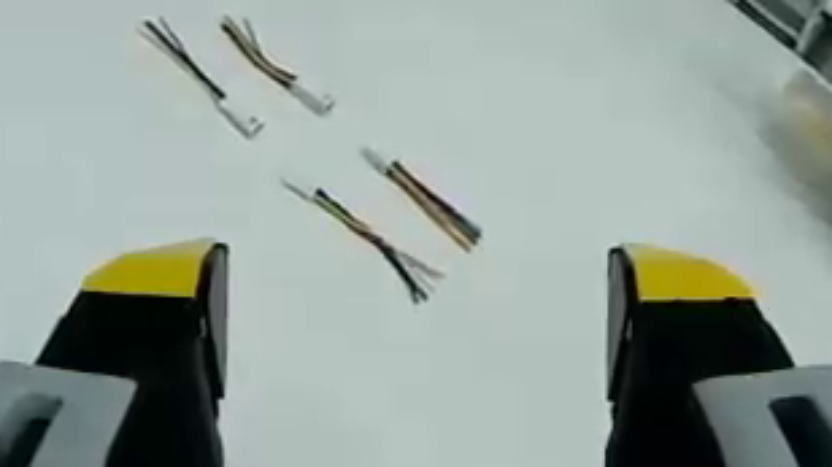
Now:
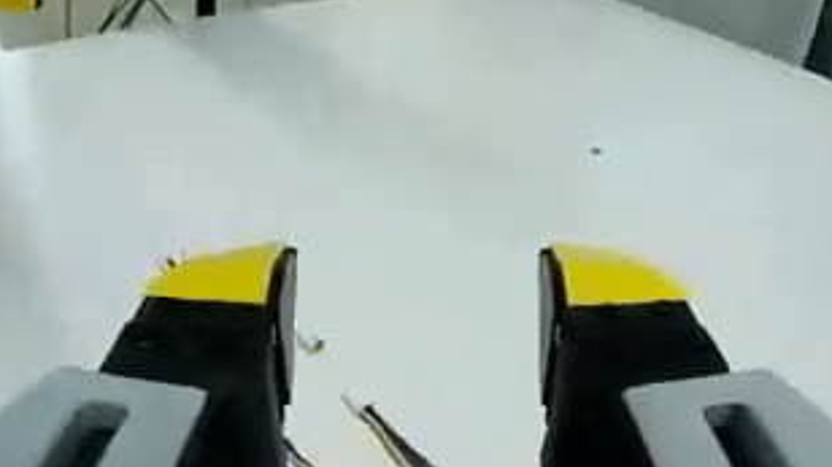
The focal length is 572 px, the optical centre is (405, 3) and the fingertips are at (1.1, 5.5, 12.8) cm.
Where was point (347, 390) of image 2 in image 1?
[365, 144]
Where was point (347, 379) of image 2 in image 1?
[359, 132]
